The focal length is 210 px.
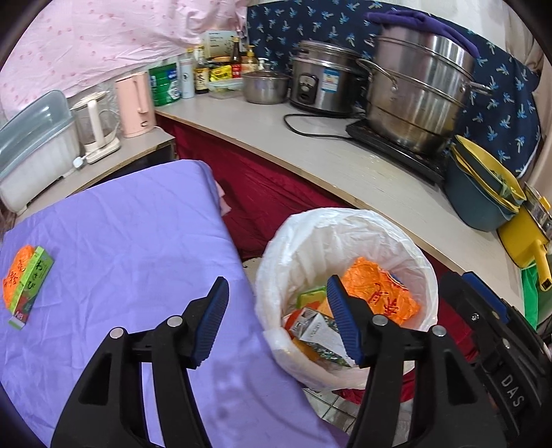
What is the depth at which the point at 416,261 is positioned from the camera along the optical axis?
0.275 m

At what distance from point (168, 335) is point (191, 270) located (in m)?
0.220

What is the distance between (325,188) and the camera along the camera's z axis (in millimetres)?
375

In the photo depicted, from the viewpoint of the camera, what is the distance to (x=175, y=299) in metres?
0.235

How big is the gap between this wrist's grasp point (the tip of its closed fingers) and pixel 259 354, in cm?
13.4

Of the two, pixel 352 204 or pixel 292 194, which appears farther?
pixel 292 194

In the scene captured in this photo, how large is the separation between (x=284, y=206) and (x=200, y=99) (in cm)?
61.0

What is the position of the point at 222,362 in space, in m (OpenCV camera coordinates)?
(-0.060, 0.152, 0.191)

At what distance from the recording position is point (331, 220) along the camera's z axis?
0.309m

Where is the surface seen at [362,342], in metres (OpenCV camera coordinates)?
(0.032, 0.044, 0.065)

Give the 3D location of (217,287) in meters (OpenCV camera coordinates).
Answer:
(-0.031, 0.033, 0.104)

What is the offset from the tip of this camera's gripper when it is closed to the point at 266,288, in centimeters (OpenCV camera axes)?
(-1.1, 3.5, 9.0)

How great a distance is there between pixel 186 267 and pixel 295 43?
105.8cm

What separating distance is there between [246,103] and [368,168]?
1.743 ft

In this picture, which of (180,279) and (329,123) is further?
(329,123)

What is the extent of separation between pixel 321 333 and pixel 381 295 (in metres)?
0.112

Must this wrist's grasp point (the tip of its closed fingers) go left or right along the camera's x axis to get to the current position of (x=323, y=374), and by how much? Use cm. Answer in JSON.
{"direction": "right", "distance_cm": 4.6}

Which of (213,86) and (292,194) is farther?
(213,86)

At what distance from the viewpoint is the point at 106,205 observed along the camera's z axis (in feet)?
1.074

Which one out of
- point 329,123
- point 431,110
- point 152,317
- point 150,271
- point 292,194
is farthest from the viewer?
point 329,123

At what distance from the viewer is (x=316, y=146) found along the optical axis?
463 mm

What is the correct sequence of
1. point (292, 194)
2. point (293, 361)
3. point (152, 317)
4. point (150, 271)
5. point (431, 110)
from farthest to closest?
point (292, 194), point (431, 110), point (150, 271), point (152, 317), point (293, 361)

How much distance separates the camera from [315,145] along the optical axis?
46.8cm

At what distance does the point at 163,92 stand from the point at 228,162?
0.470m

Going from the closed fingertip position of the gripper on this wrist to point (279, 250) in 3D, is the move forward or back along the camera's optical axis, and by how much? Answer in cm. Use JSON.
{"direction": "forward", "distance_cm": 12.4}

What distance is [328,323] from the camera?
0.863 feet

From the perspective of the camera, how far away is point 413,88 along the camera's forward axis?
314mm
